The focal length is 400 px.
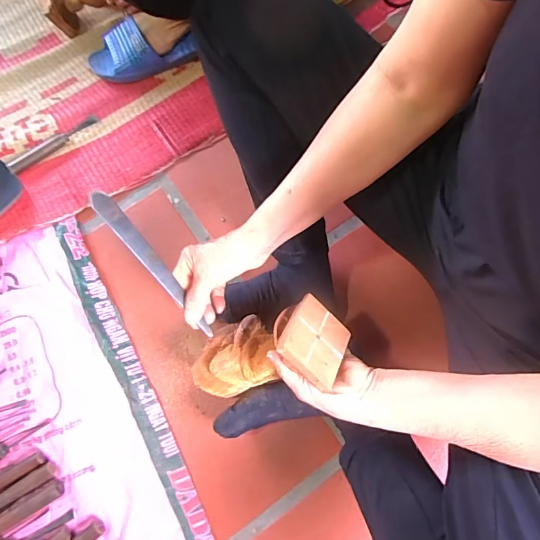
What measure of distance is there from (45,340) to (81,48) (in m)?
0.54

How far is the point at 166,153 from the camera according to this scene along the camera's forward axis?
2.232ft

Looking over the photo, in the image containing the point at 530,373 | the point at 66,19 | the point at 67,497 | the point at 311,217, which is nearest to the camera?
the point at 530,373

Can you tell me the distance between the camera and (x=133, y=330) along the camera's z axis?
60.2 cm

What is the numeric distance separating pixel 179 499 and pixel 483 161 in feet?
1.73

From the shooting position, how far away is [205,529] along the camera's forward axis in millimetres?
526

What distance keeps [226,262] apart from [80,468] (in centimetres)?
36.6

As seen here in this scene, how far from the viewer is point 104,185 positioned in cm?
66.8

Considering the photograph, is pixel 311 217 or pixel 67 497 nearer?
pixel 311 217

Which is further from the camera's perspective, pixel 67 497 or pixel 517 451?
pixel 67 497

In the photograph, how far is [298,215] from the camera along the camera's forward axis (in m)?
0.42

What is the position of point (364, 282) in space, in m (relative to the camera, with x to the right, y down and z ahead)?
(0.142, 0.018, 0.607)

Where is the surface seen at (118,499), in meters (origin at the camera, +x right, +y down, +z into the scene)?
(-0.201, 0.304, 0.535)

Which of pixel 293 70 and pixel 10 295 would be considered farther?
pixel 10 295

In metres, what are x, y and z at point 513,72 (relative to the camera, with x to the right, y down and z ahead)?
(0.132, -0.107, 0.219)

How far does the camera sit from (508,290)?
0.33 m

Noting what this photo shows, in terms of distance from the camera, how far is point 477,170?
11.99 inches

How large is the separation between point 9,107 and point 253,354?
63.8cm

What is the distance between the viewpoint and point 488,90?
0.811 feet

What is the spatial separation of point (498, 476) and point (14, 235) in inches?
27.99

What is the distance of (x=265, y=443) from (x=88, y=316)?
0.31 metres

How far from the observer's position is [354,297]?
1.970 ft

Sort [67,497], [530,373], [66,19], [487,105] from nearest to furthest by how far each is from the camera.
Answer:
[487,105], [530,373], [67,497], [66,19]
